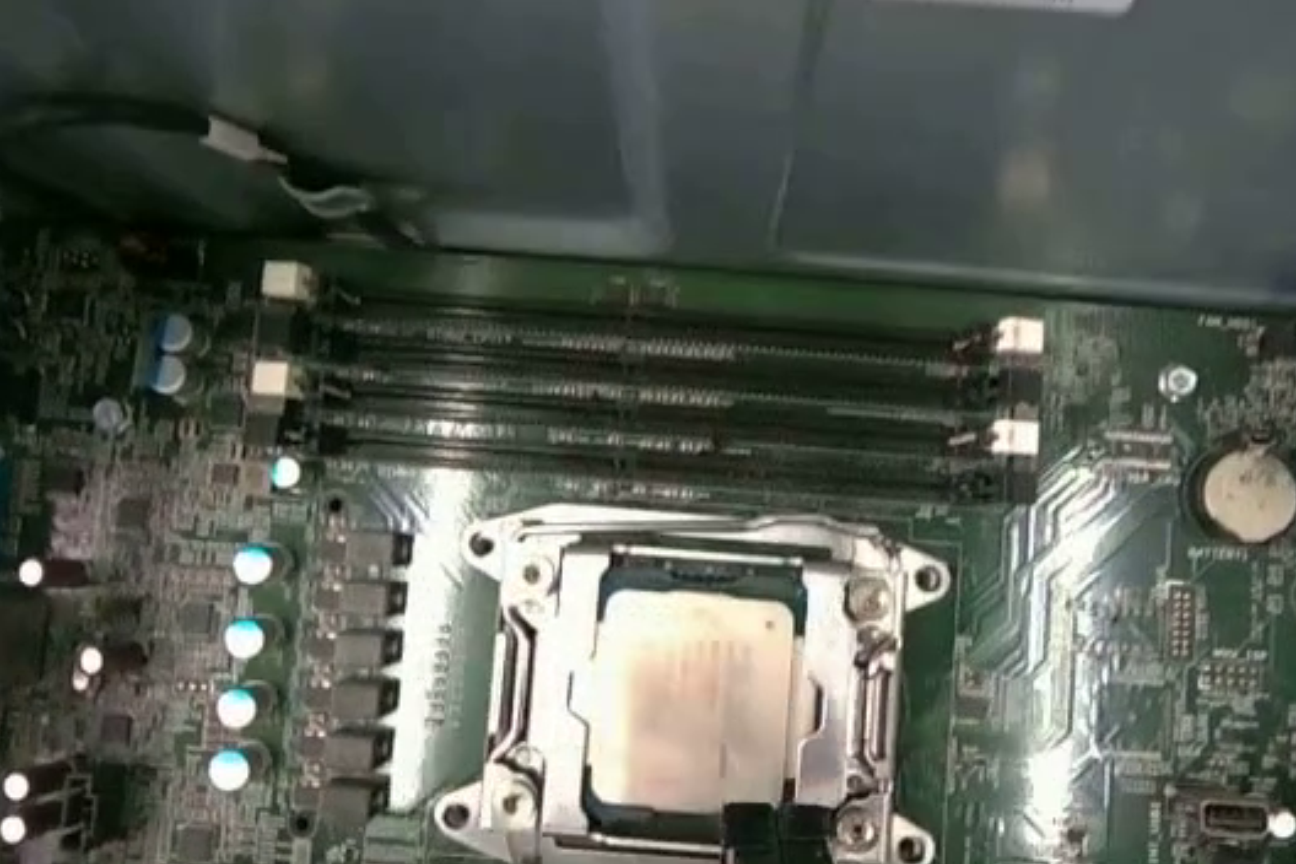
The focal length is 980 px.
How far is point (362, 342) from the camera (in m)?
0.20
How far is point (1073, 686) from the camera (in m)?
0.20
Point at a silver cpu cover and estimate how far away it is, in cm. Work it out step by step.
Location: (695, 666)
Edge pixels: (492, 688), (897, 707)
Size in the image = √((897 - 492)² + (707 - 688)²) = 405 px
Real size ≈ 8.2 cm
Distance from the camera = focal length · real size / size in the image = 980 · 8.2 / 405 = 19.8 cm
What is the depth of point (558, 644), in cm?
19.8
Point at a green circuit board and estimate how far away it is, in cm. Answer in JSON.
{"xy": [1125, 671], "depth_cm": 20.5}
